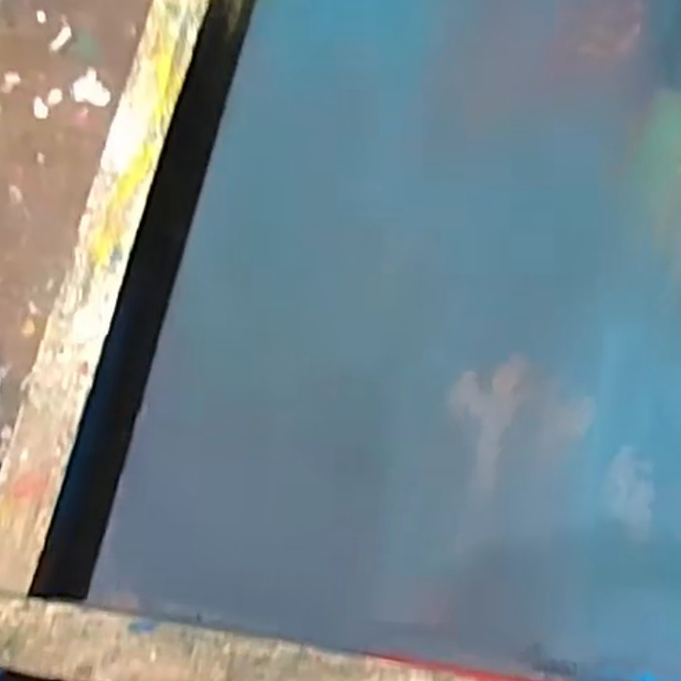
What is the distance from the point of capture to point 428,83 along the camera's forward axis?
48.6cm

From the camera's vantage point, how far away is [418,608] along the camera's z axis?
404mm

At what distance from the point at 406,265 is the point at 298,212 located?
0.217 feet

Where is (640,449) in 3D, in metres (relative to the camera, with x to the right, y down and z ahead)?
(0.160, 0.058, 0.421)

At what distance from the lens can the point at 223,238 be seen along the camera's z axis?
453 mm

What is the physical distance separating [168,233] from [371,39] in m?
0.171

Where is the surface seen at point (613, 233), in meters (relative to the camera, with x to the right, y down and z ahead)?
(0.157, -0.061, 0.459)

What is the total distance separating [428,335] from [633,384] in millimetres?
114

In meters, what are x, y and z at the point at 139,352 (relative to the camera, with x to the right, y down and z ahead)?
(-0.101, 0.007, 0.432)

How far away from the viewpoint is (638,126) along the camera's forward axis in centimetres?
48.0

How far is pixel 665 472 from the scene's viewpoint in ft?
1.373

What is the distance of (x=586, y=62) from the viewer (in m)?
0.493

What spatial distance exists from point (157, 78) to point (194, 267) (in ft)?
0.334

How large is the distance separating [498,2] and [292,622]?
0.381 m

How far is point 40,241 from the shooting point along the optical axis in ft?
1.536

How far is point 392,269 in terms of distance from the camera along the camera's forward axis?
455 mm

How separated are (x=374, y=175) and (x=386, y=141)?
0.87 inches

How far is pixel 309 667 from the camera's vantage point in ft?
1.175
